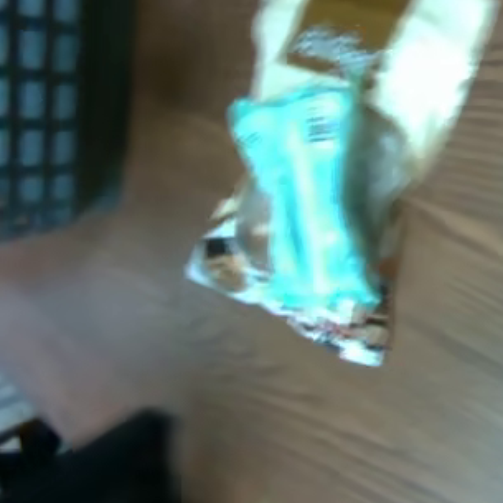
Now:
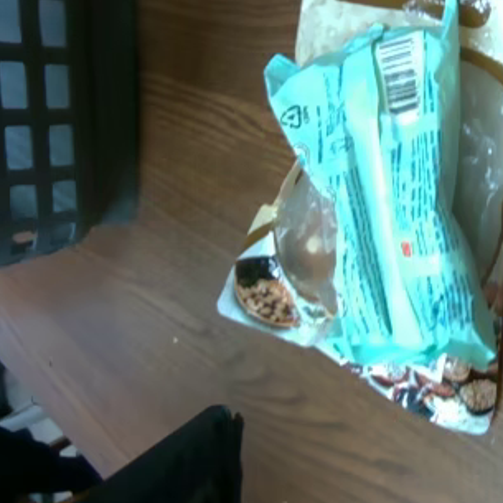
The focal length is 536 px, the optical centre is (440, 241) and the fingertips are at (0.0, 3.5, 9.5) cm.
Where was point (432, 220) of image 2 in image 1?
[336, 209]
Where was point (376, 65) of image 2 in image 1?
[305, 111]
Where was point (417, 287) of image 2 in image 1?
[327, 254]
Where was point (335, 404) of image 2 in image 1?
[274, 354]
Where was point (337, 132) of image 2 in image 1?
[278, 152]
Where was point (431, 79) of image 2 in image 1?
[340, 123]
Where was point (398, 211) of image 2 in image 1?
[316, 205]
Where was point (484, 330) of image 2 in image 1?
[370, 283]
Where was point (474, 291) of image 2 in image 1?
[363, 257]
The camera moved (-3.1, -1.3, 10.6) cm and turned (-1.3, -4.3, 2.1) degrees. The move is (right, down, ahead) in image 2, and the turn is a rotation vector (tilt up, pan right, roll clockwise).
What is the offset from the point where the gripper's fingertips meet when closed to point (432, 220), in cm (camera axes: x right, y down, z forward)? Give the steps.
Match in image 1: (336, 209)
Lens distortion: small
Without the rotation = (336, 209) rotated by (1.3, 4.3, -2.1) degrees = (376, 200)
Shift in x = 376 - 432 = -56 px
Pixels from centre = 376 - 440 = -64 px
Depth = (focal length * move right - pixels from centre * move ahead) / shift = (536 * (-3.1) - (-64) * 10.6) / (-56) = (-1661.6 - (-678.4)) / (-56) = -983.2 / (-56) = 17.6 cm
Right of the camera = (x - centre x) * depth / focal length = (432 - 440) * 17.6 / 536 = -0.3 cm
Down from the camera = (y - centre y) * depth / focal length = (220 - 241) * 17.6 / 536 = -0.7 cm
From the fingertips = (right, down, depth) - fingertips = (-0.3, -0.7, 17.6) - (0.0, 3.5, 9.5) = (-0.3, -4.2, 8.1) cm
Would closing now pinch that exact spot? no
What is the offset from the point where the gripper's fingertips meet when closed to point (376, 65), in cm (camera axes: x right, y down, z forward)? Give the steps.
Match in image 1: (305, 111)
Lens distortion: small
Without the rotation = (305, 111) rotated by (1.3, 4.3, -2.1) degrees = (342, 105)
Shift in y = 105 - 65 = 40 px
Pixels from centre = 105 - 241 = -136 px
Depth = (focal length * move down - pixels from centre * move ahead) / shift = (536 * (-1.3) - (-136) * 10.6) / 40 = (-696.8 - (-1441.6)) / 40 = 744.8 / 40 = 18.6 cm
Right of the camera = (x - centre x) * depth / focal length = (376 - 440) * 18.6 / 536 = -2.2 cm
Down from the camera = (y - centre y) * depth / focal length = (65 - 241) * 18.6 / 536 = -6.1 cm
From the fingertips = (right, down, depth) - fingertips = (-2.2, -6.1, 18.6) - (0.0, 3.5, 9.5) = (-2.2, -9.6, 9.1) cm
Would closing now pinch that exact spot? no
